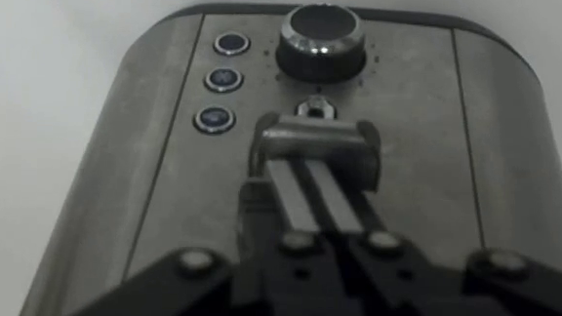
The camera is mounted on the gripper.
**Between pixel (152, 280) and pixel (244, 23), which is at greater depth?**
Pixel (244, 23)

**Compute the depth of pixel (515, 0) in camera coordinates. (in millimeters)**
Roughly 267 millimeters

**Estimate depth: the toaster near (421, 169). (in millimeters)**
Roughly 204 millimeters

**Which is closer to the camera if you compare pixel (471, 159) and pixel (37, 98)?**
Pixel (471, 159)

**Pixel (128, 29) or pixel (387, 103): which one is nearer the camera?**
Pixel (387, 103)

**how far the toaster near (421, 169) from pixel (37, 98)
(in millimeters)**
Roughly 189 millimeters

